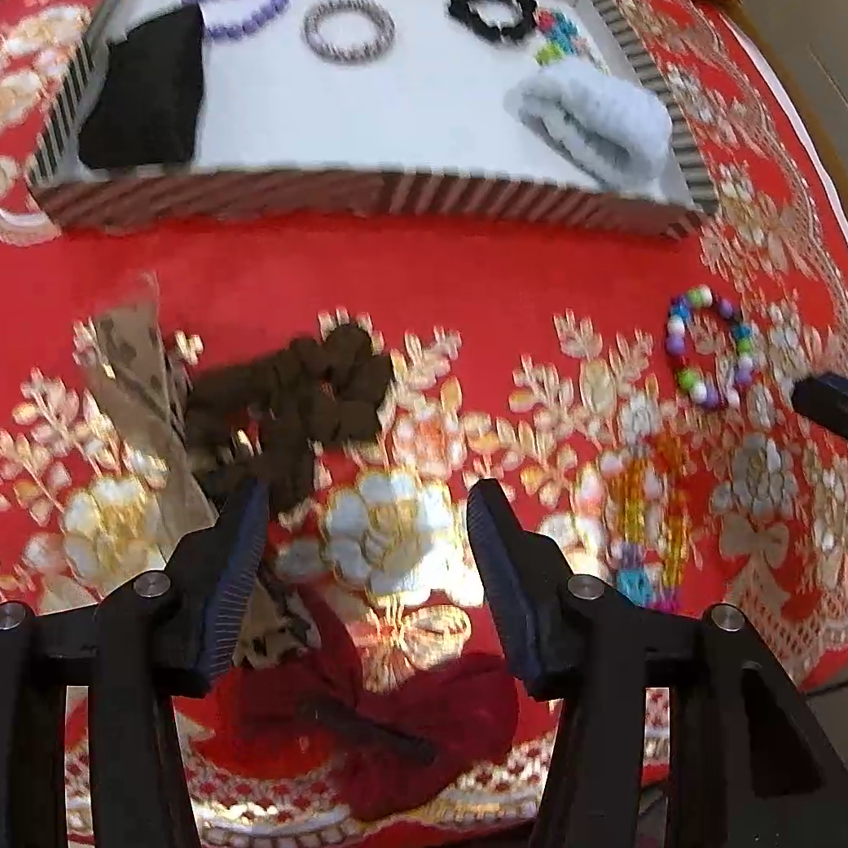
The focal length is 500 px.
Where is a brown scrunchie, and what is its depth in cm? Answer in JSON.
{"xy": [310, 393], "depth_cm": 16.8}
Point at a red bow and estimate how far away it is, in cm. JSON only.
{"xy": [405, 742], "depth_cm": 14.3}
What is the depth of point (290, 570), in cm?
17.4
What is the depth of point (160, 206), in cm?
18.8
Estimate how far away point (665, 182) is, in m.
0.24
